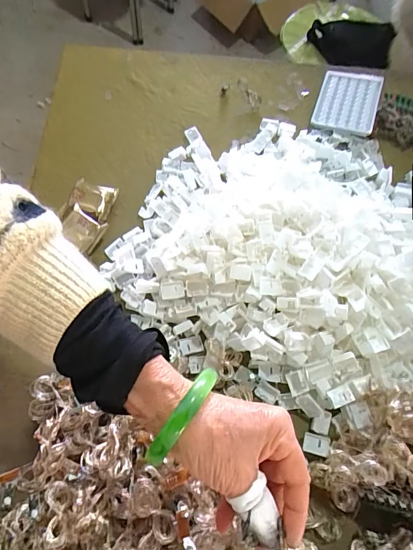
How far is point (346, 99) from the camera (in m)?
0.61
